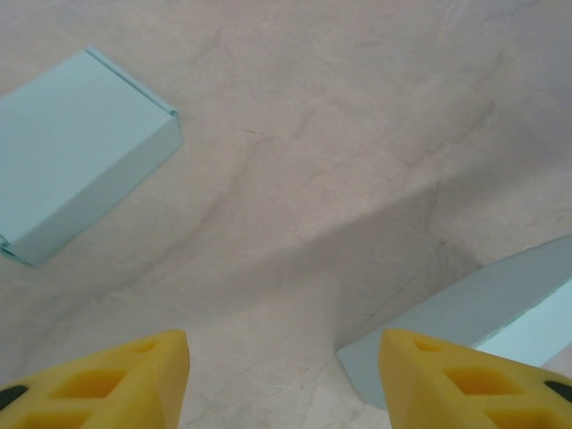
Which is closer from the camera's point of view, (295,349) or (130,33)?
(295,349)

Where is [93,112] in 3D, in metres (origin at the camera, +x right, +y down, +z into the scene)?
(-0.143, -0.079, 0.265)

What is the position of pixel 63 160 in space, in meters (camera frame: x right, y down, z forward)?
(-0.153, -0.039, 0.246)

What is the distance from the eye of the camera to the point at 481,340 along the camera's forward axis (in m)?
0.132

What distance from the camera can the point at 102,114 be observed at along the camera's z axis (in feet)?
0.871

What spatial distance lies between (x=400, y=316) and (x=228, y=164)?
191 mm

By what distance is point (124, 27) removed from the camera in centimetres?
36.4

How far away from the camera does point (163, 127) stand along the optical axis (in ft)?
0.894

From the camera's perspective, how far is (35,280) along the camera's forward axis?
249mm

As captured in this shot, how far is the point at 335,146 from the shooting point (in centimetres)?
33.7

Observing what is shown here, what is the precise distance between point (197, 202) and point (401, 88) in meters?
0.257

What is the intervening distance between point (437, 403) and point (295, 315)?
20.8 centimetres

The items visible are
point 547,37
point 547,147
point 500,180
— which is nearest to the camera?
point 500,180

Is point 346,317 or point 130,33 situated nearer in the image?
point 346,317

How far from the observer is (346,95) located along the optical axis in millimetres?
367

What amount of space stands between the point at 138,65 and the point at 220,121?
10.4 centimetres

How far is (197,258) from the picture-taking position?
272 millimetres

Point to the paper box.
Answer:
(474, 304)
